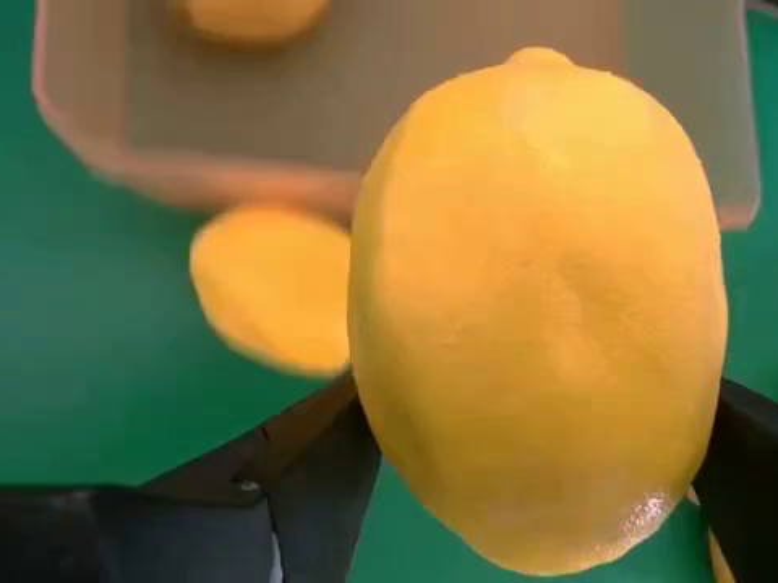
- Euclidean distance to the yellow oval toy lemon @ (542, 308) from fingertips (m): 0.041
